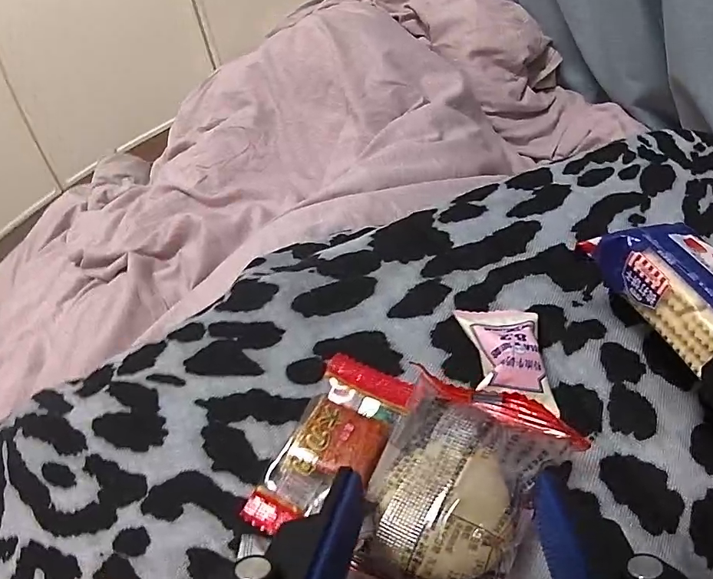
Q1. Distance from camera: which is greater, pixel (x=662, y=110) or pixel (x=469, y=430)?
A. pixel (x=662, y=110)
B. pixel (x=469, y=430)
A1. A

Q2. Distance from camera: which is greater, pixel (x=554, y=100) or pixel (x=672, y=478)?
A. pixel (x=554, y=100)
B. pixel (x=672, y=478)
A2. A

Q3. Distance from camera: which is greater, pixel (x=152, y=258) or pixel (x=212, y=179)?
A. pixel (x=152, y=258)
B. pixel (x=212, y=179)
A3. B

Q4. Estimate, in the real 3D scene, the distance from pixel (x=469, y=430) to pixel (x=662, y=110).
A. 631 mm
B. 396 mm
A4. A

Q5. At what distance from the camera does pixel (x=668, y=110) appear?
A. 928 mm
B. 1668 mm
C. 516 mm
A5. C

